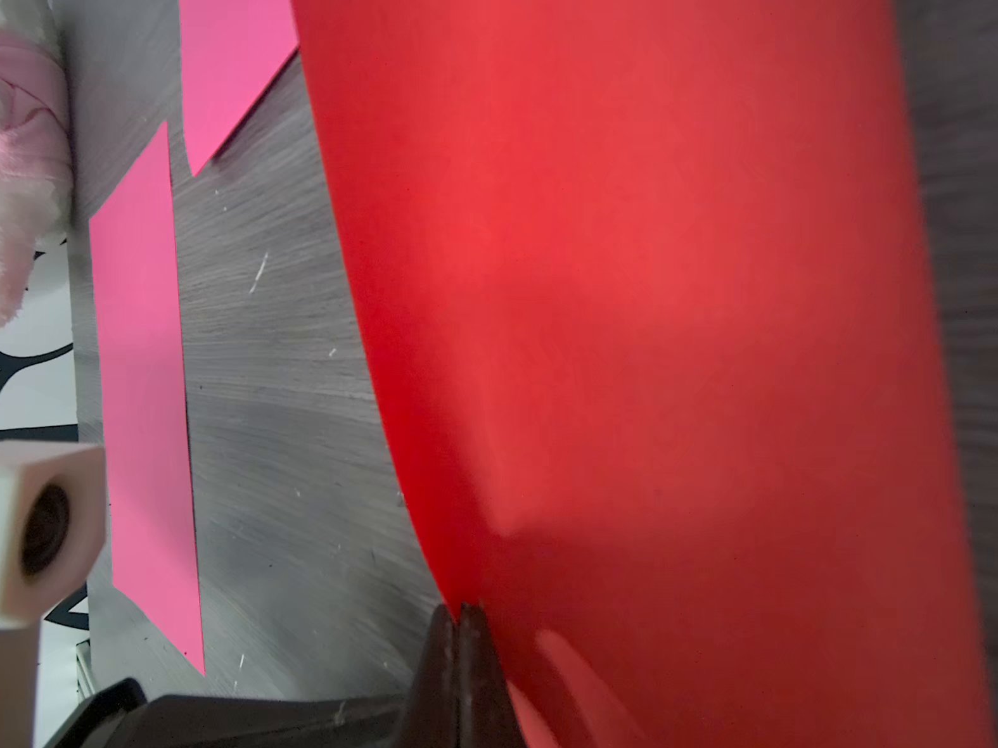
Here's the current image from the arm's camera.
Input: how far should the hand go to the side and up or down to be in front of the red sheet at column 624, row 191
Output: Right 26 mm / up 83 mm
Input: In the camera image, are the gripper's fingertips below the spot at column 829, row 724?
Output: No
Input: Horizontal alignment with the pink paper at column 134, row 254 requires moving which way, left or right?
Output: Left
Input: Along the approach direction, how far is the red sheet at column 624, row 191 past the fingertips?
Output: Approx. 17 mm
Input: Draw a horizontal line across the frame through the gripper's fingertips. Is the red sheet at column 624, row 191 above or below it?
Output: Above
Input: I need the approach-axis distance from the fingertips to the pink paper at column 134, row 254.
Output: Approx. 226 mm
